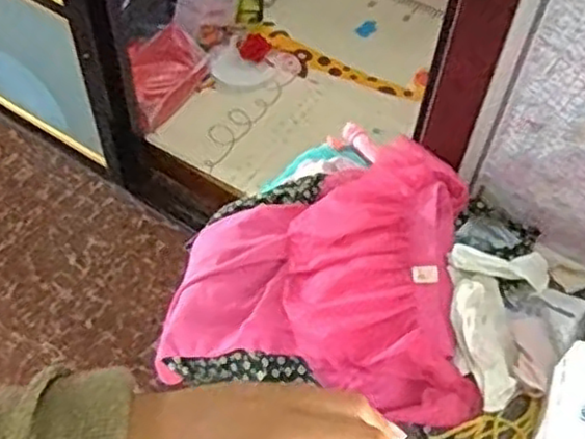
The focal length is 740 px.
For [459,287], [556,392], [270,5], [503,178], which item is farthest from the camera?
[270,5]

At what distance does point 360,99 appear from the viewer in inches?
79.11

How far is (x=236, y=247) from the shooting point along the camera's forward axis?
105.2 cm

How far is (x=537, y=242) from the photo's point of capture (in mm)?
1108

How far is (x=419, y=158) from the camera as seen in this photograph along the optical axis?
3.580 feet

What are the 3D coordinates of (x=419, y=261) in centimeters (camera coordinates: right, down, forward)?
(16.5, 5.5, 97.5)

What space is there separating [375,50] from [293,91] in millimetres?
297

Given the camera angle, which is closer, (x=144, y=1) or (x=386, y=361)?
(x=386, y=361)

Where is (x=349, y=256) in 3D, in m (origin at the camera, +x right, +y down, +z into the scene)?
(0.076, 0.049, 0.993)

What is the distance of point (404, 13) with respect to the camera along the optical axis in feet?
7.342

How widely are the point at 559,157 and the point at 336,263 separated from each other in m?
0.323

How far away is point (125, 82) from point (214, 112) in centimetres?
30.2

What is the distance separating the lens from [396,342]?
93.5 centimetres

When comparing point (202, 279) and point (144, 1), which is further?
point (144, 1)

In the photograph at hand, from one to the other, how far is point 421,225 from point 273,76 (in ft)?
3.832

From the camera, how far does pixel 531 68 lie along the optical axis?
0.915 metres

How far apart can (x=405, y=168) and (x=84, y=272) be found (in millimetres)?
1068

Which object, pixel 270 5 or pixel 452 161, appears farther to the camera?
pixel 270 5

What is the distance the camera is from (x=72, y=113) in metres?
2.080

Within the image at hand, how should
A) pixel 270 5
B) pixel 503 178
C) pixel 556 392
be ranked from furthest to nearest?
1. pixel 270 5
2. pixel 503 178
3. pixel 556 392

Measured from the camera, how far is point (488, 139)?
3.421 feet

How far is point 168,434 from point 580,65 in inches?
28.13

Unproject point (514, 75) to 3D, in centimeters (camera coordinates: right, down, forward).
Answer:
(27.3, -17.7, 93.5)
